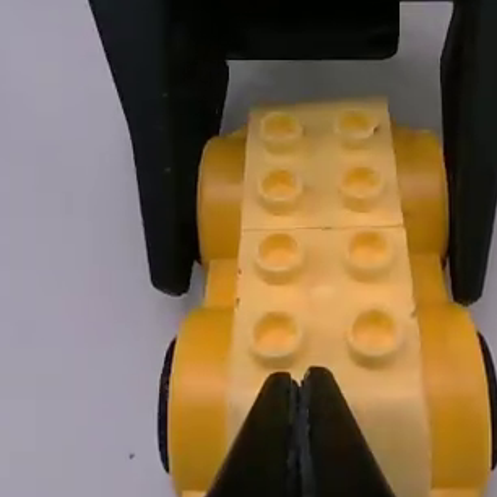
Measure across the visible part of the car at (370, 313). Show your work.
Physical size ≈ 5.2 cm
Endpoints: (203, 296), (474, 325)
Size in the image = √((474 - 203)² + (325 - 296)²) = 273 px
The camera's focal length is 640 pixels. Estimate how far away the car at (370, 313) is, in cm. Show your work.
Distance from the camera = focal length · physical size / size in the image = 640 · 5.2 / 273 = 12.2 cm
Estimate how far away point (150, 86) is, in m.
0.13
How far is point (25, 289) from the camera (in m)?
0.16
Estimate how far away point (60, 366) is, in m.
0.15
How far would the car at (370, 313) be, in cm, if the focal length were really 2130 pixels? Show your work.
Distance from the camera = focal length · physical size / size in the image = 2130 · 5.2 / 273 = 40.6 cm
